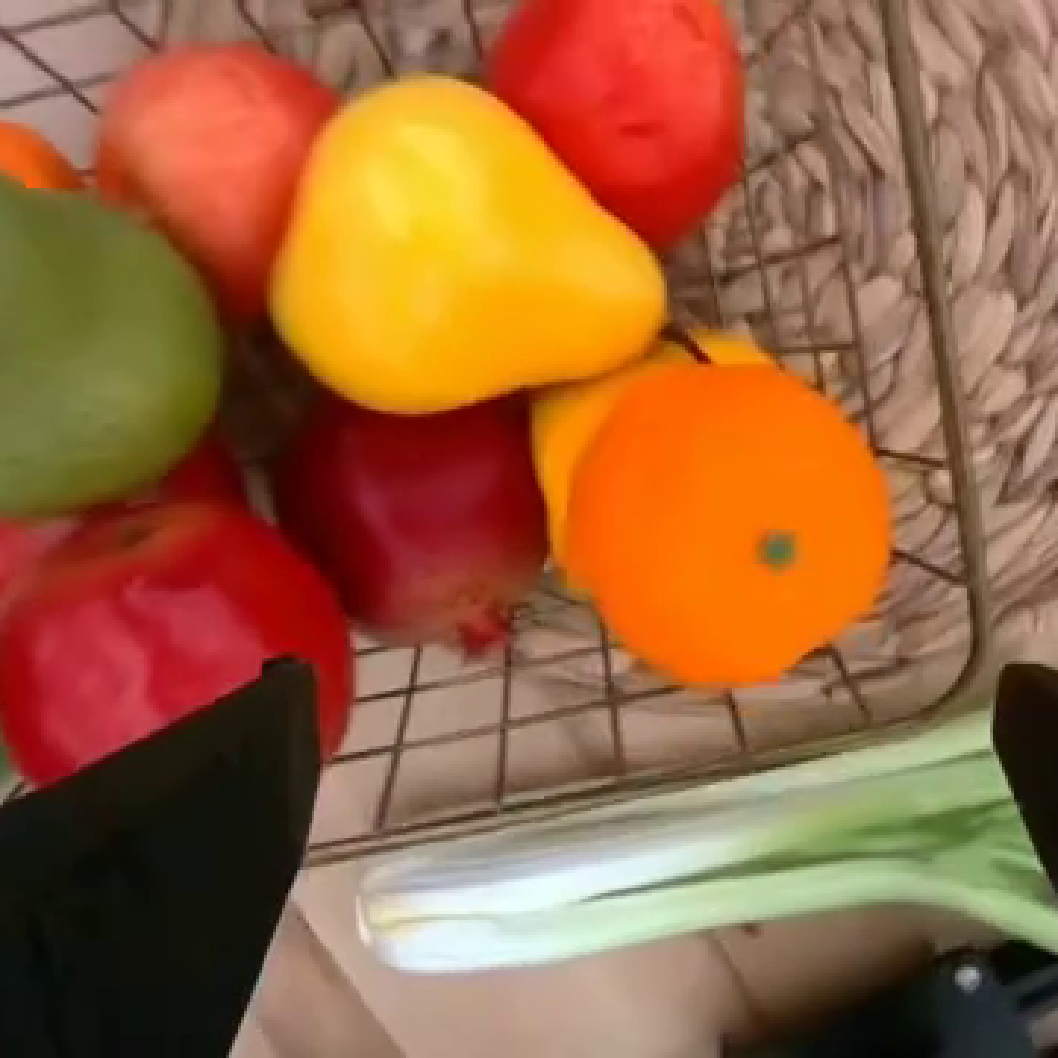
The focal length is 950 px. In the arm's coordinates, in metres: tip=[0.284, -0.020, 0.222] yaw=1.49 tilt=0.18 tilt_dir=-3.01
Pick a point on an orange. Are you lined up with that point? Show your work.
Orange: pixel (724, 512)
Going straight down, the gripper lands at: (655, 541)
Error right in the image ≈ 0.014 m
Error up in the image ≈ 0.006 m
Image right, in the arm's axes = (cos(yaw), sin(yaw)) = (cos(1.49), sin(1.49)) = (0.081, 0.997)
Image up, in the arm's axes = (-sin(yaw), cos(yaw)) = (-0.997, 0.081)
Move = error right · image right + error up · image up = 0.014 · (0.081, 0.997) + 0.006 · (-0.997, 0.081) = (-0.005, 0.014) m
Goal = tip + move = (0.284, -0.020) + (-0.005, 0.014) = (0.279, -0.006) m
Distance to move = √((-0.005)² + 0.014²) = 0.015 m
Lined up (within 0.02 m)? 0.015 < 0.02, so yes
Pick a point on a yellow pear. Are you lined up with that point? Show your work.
Yellow pear: pixel (448, 248)
Going straight down, the gripper lands at: (655, 541)
Error right in the image ≈ -0.044 m
Error up in the image ≈ 0.060 m
Image right, in the arm's axes = (cos(yaw), sin(yaw)) = (cos(1.49), sin(1.49)) = (0.081, 0.997)
Image up, in the arm's axes = (-sin(yaw), cos(yaw)) = (-0.997, 0.081)
Move = error right · image right + error up · image up = -0.044 · (0.081, 0.997) + 0.060 · (-0.997, 0.081) = (-0.063, -0.039) m
Goal = tip + move = (0.284, -0.020) + (-0.063, -0.039) = (0.221, -0.059) m
Distance to move = √((-0.063)² + (-0.039)²) = 0.074 m
Lined up (within 0.02 m)? 0.074 ≥ 0.02, so no
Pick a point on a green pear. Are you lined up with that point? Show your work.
Green pear: pixel (7, 327)
Going straight down, the gripper lands at: (655, 541)
Error right in the image ≈ -0.127 m
Error up in the image ≈ 0.044 m
Image right, in the arm's axes = (cos(yaw), sin(yaw)) = (cos(1.49), sin(1.49)) = (0.081, 0.997)
Image up, in the arm's axes = (-sin(yaw), cos(yaw)) = (-0.997, 0.081)
Move = error right · image right + error up · image up = -0.127 · (0.081, 0.997) + 0.044 · (-0.997, 0.081) = (-0.054, -0.123) m
Goal = tip + move = (0.284, -0.020) + (-0.054, -0.123) = (0.230, -0.143) m
Distance to move = √((-0.054)² + (-0.123)²) = 0.134 m
Lined up (within 0.02 m)? 0.134 ≥ 0.02, so no
